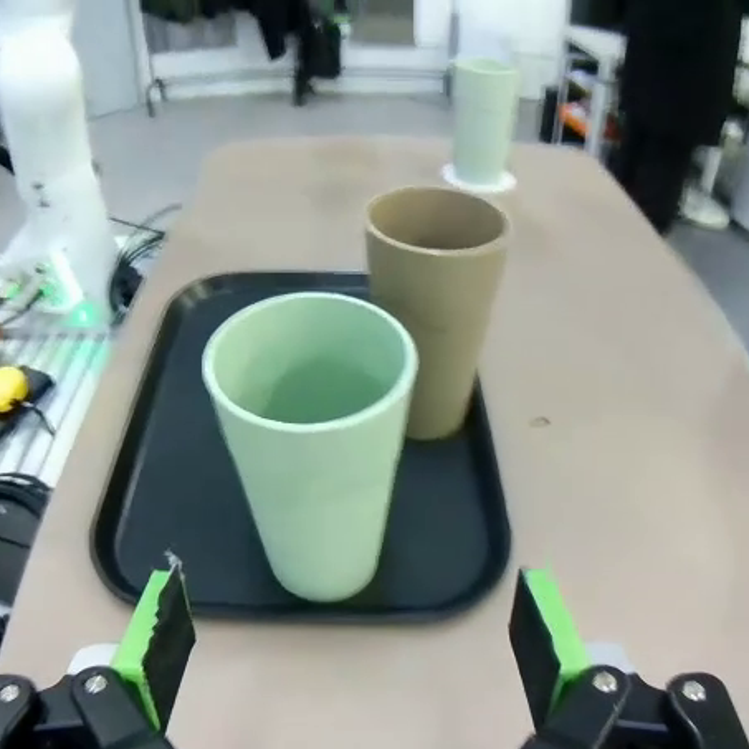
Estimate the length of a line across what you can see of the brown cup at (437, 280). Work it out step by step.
True size ~ 17.1 cm
Edges: (437, 186), (437, 437)
Size in the image = 437 - 186 = 251 px
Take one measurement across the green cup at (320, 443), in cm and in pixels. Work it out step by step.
True size ~ 7.6 cm
Edges: (238, 472), (407, 414)
Size in the image = sqrt((407 - 238)**2 + (472 - 414)**2) = 179 px
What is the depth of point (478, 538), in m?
0.367
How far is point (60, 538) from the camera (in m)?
0.368
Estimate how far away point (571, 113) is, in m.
2.742
